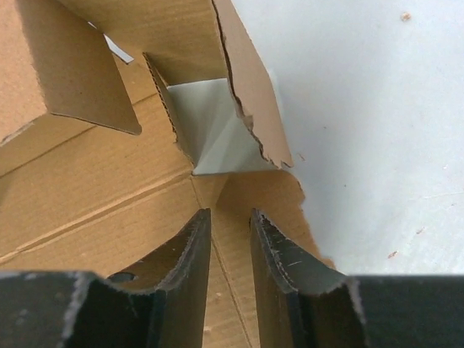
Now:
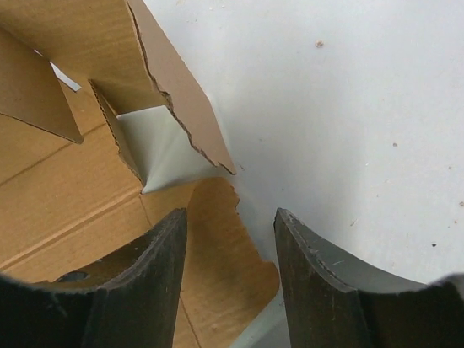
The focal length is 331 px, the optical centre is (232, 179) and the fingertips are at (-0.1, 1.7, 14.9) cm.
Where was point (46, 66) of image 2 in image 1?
[101, 41]
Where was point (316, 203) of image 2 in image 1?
[381, 205]
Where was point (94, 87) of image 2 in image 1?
[148, 61]
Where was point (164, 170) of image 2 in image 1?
[218, 151]
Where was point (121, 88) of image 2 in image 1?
[176, 61]
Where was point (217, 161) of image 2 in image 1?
[280, 161]
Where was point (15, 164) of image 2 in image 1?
[64, 133]
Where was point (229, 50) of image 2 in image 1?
[297, 18]
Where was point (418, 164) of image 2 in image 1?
out of view
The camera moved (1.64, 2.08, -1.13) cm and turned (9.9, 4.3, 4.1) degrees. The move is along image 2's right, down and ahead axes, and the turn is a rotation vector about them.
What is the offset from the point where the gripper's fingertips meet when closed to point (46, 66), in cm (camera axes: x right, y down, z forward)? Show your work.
In image 1: (101, 41)
Lens distortion: small
Without the rotation = (101, 41) rotated by (-9.9, -4.3, -4.1) degrees = (72, 111)
Disparity in y = 111 - 66 = 45 px
Pixels from centre = 111 - 179 = -68 px
Depth = (focal length × move down - pixels from centre × move ahead) / disparity = (331 × 2.08 - (-68) × (-1.13)) / 45 = (688.48 - 76.84) / 45 = 611.64 / 45 = 13.6 cm
Right of the camera = (x - centre x) × depth / focal length = (46 - 232) × 13.6 / 331 = -7.6 cm
Down from the camera = (y - centre y) × depth / focal length = (66 - 179) × 13.6 / 331 = -4.6 cm
Offset = (right, down, depth) - fingertips = (-7.6, -4.6, 13.6) - (-0.1, 1.7, 14.9) = (-7.5, -6.3, -1.3) cm
Would the fingertips close on that exact spot? no
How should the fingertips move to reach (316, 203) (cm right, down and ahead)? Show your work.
In image 1: (381, 205)
Lens distortion: small
Without the rotation = (381, 205) rotated by (-9.9, -4.3, -4.1) degrees = (359, 252)
Disparity in y = 252 - 203 = 49 px
Pixels from centre = 252 - 179 = 73 px
Depth = (focal length × move down - pixels from centre × move ahead) / disparity = (331 × 2.08 - 73 × (-1.13)) / 49 = (688.48 - (-82.49)) / 49 = 770.97 / 49 = 15.7 cm
Right of the camera = (x - centre x) × depth / focal length = (316 - 232) × 15.7 / 331 = 4.0 cm
Down from the camera = (y - centre y) × depth / focal length = (203 - 179) × 15.7 / 331 = 1.1 cm
Offset = (right, down, depth) - fingertips = (4.0, 1.1, 15.7) - (-0.1, 1.7, 14.9) = (4.1, -0.6, 0.8) cm
Would the fingertips close on that exact spot? maybe
